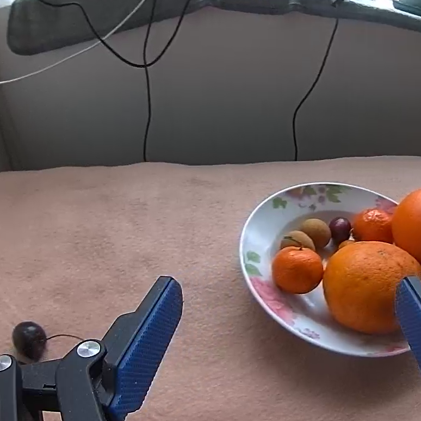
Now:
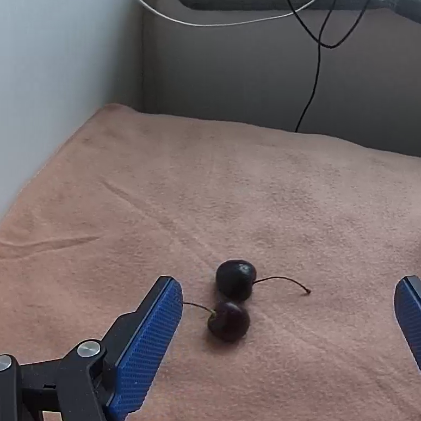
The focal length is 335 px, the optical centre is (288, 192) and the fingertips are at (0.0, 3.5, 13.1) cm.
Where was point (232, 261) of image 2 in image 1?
[23, 323]
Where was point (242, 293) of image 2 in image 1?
[33, 353]
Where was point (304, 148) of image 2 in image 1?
[118, 183]
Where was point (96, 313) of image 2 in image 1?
out of view
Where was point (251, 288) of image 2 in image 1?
[42, 346]
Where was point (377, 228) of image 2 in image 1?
[176, 264]
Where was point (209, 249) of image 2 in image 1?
[15, 311]
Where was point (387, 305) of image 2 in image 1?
[172, 355]
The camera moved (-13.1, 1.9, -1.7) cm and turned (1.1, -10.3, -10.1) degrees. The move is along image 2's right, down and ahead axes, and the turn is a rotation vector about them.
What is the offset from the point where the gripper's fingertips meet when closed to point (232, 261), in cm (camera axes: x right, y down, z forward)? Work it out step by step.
Match in image 1: (23, 323)
Lens distortion: too large to triangulate
Estimated depth: about 20.8 cm
Right of the camera: about -3.6 cm
Down from the camera: about 4.4 cm
From the fingertips = (right, down, depth) - fingertips = (-3.6, 4.4, 20.8) - (0.0, 3.5, 13.1) = (-3.6, 0.9, 7.7) cm
Between the fingers? no
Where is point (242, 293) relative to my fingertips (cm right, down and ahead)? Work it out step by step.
Match in image 1: (33, 353)
Lens distortion: too large to triangulate
Estimated depth: about 20.1 cm
Right of the camera: about -2.8 cm
Down from the camera: about 6.3 cm
From the fingertips = (right, down, depth) - fingertips = (-2.8, 6.3, 20.1) - (0.0, 3.5, 13.1) = (-2.8, 2.8, 7.0) cm
Between the fingers? no
